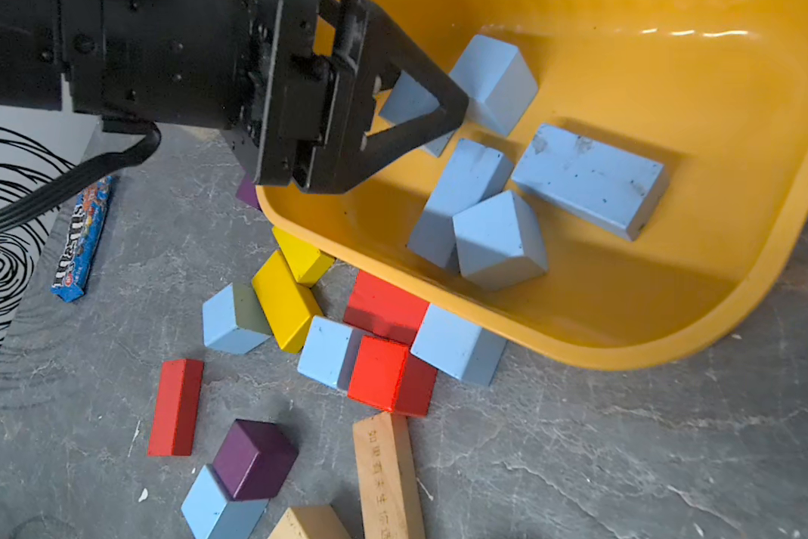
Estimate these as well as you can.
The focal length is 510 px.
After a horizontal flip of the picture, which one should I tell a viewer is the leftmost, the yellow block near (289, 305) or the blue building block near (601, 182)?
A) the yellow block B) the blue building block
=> B) the blue building block
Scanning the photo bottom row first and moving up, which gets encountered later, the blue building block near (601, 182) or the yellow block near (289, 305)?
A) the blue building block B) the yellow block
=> A) the blue building block
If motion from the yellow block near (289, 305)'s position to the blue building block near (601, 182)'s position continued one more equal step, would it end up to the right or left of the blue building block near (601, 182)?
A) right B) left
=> A) right
